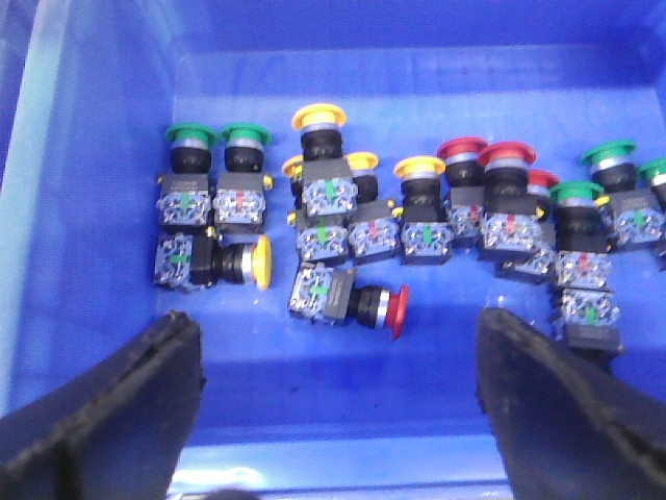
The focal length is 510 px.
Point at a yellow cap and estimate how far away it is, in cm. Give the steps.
Location: (323, 111)
Endpoints: (293, 118), (345, 112)
Apparent size = sqrt((345 - 293)^2 + (118 - 112)^2) = 52 px
Physical size: about 3.6 cm
Depth = focal length * physical size / apparent size = 510 * 3.6 / 52 = 35.3 cm
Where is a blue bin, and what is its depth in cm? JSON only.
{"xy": [319, 408], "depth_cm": 34.1}
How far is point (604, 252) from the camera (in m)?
0.349
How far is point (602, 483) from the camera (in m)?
0.069
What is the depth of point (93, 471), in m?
0.069
